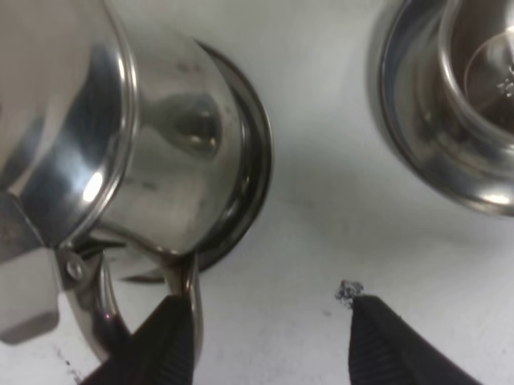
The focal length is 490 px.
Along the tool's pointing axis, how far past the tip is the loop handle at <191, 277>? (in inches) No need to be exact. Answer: 2 in
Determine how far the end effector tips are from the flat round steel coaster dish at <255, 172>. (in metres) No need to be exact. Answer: 0.07 m
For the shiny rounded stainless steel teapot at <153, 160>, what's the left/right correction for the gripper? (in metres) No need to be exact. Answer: left 0.03 m
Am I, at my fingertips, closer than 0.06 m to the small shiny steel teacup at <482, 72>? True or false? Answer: false
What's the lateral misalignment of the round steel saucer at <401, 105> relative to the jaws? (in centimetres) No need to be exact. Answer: right 4 cm
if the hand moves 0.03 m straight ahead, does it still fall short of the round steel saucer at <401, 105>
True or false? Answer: true
